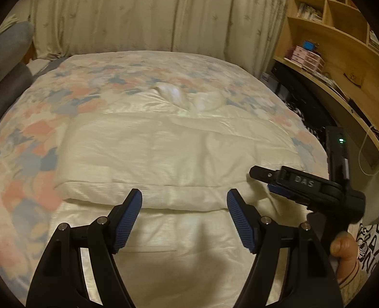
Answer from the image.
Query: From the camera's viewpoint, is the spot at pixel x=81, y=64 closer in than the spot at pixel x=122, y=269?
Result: No.
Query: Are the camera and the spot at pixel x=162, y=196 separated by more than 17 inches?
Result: No.
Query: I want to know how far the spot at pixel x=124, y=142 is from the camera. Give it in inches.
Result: Approx. 9.5 inches.
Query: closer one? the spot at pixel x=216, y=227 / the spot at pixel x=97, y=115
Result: The spot at pixel x=216, y=227.
